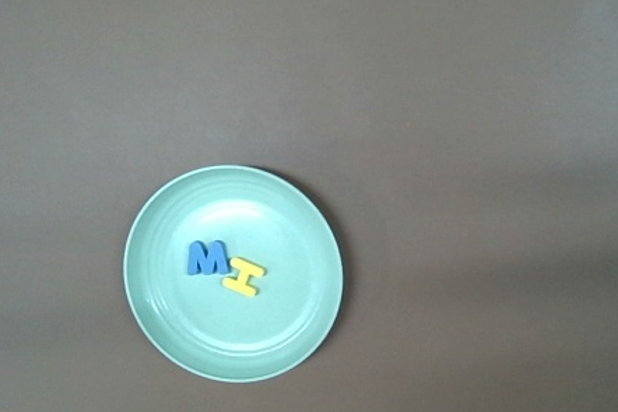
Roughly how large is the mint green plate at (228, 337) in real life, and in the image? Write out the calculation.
Physical span ≈ 19.8 cm
Edge pixels: (125, 274), (341, 274)
Span in pixels = 341 - 125 = 216 px
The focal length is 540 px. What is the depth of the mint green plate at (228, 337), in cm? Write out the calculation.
Distance = focal length · physical span / span in pixels = 540 · 19.8 / 216 = 49.5 cm
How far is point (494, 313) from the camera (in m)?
0.50
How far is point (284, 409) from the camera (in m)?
0.53
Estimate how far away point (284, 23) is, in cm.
46.9
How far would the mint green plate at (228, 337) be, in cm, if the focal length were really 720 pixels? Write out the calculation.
Distance = focal length · physical span / span in pixels = 720 · 19.8 / 216 = 66.0 cm
